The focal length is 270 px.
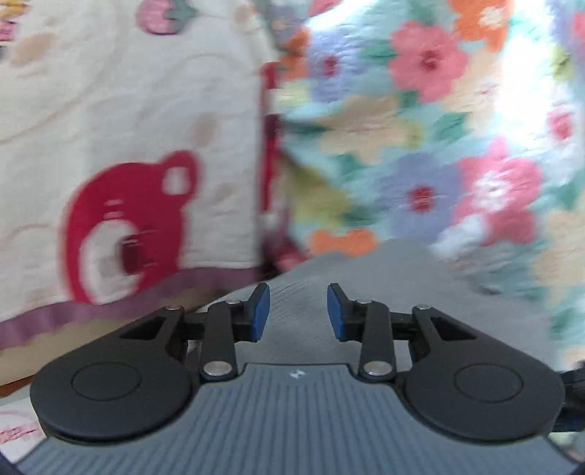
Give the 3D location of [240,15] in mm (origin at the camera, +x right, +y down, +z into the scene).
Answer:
(-80, -310, 301)

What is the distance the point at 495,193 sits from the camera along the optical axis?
0.275m

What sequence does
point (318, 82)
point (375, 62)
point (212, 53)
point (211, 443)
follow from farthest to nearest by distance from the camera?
1. point (318, 82)
2. point (375, 62)
3. point (212, 53)
4. point (211, 443)

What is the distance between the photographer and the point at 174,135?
0.298m

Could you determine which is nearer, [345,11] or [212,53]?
[212,53]

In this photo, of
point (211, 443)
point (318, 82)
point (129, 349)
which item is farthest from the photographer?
point (318, 82)

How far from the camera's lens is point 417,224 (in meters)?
0.416

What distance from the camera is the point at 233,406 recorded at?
0.161 feet

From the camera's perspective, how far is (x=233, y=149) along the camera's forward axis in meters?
0.365

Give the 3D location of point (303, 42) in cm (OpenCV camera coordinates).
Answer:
(1.5, -38.1, 46.4)

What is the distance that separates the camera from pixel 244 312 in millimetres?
103

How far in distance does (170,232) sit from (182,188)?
2.41 inches

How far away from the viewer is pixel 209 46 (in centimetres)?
28.3

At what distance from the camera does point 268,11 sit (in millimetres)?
517

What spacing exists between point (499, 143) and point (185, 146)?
1.354 feet

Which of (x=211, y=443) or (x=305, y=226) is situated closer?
(x=211, y=443)

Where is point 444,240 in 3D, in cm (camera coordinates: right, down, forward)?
(21.7, 1.5, 36.1)

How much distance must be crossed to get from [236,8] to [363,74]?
219 mm

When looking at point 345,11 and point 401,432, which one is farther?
point 345,11

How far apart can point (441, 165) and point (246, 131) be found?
304 mm

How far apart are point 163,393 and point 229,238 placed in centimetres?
37.4

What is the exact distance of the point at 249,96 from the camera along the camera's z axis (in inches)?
13.80

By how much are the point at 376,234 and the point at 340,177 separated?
11.5 centimetres
